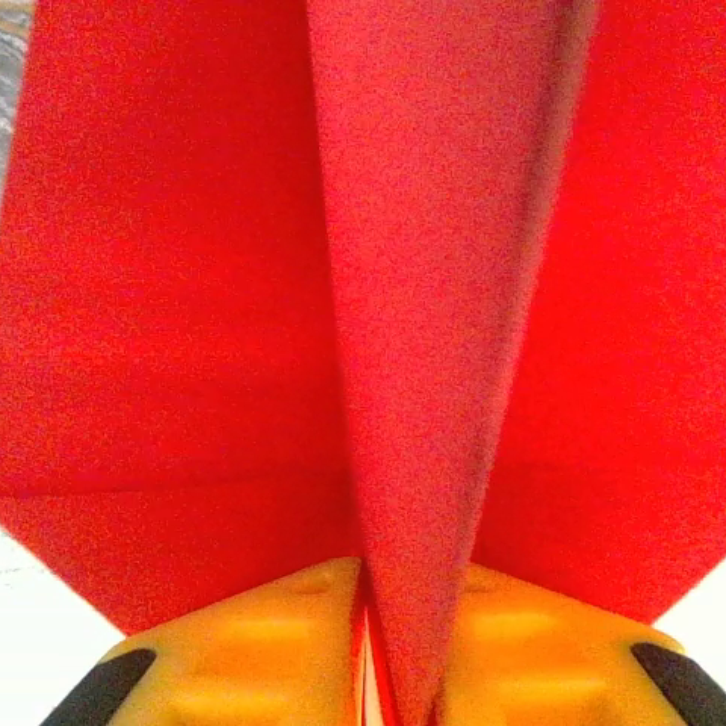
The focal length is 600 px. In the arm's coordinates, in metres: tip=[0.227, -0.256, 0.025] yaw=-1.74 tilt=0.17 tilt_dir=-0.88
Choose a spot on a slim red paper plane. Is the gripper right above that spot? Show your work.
Slim red paper plane: at (285, 215)
Where the gripper would land: (382, 546)
Offset right in the image ≈ -0.013 m
Offset up in the image ≈ 0.056 m
Image right, in the arm's axes = (cos(yaw), sin(yaw)) = (cos(-1.74), sin(-1.74)) = (-0.168, -0.986)
Image up, in the arm's axes = (-sin(yaw), cos(yaw)) = (0.986, -0.168)
Move = offset right × image right + offset up × image up = -0.013 × (-0.168, -0.986) + 0.056 × (0.986, -0.168) = (0.057, 0.003) m
New position = tip + move = (0.227, -0.256) + (0.057, 0.003) = (0.284, -0.253) m
Distance to move = √(0.057² + 0.003²) = 0.057 m
Lined up (within 0.02 m)? 0.057 ≥ 0.02, so no
